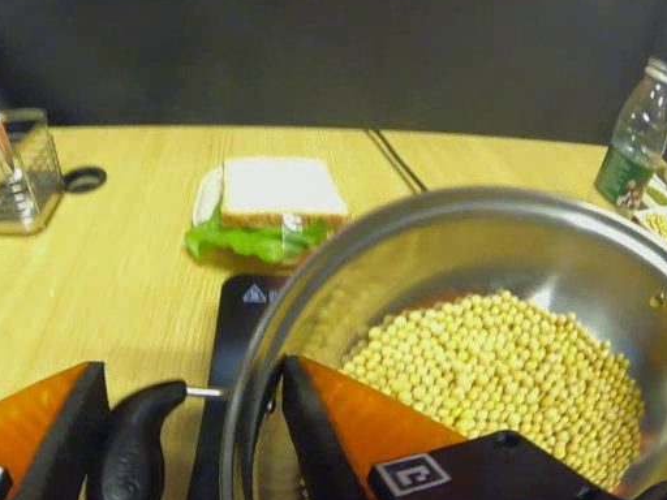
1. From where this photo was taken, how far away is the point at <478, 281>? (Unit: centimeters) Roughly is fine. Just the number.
26
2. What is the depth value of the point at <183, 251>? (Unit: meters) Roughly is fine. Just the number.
0.38
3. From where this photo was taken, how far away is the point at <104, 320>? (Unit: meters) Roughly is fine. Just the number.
0.31
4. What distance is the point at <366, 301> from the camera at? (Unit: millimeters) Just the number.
222
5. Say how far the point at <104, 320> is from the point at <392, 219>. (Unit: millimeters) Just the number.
253
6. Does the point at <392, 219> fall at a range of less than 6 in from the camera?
no
